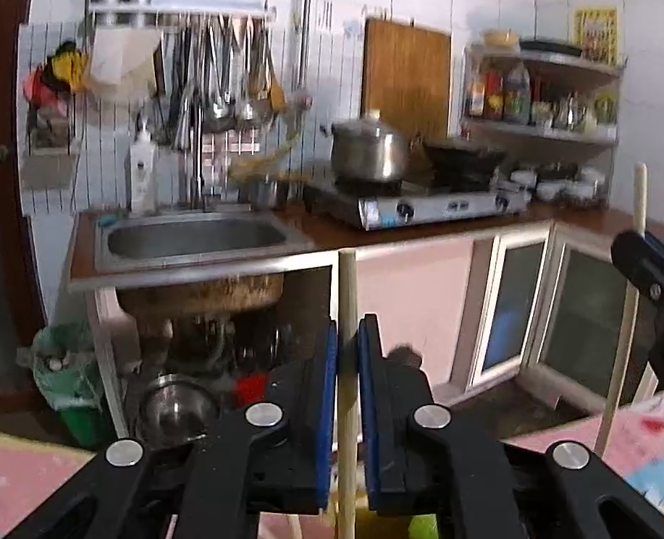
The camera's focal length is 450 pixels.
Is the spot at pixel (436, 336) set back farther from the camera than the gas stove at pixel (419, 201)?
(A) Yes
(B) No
A
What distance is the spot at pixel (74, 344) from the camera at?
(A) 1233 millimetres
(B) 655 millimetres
A
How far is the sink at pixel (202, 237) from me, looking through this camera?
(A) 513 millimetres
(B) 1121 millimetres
B
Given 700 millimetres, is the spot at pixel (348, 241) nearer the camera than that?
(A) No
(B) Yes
A
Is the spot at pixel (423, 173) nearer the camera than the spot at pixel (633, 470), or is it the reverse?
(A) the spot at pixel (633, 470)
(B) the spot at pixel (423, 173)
A
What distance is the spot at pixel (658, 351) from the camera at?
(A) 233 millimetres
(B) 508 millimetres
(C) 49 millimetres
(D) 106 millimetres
D
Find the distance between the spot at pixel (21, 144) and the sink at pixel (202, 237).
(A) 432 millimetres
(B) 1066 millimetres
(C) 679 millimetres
C
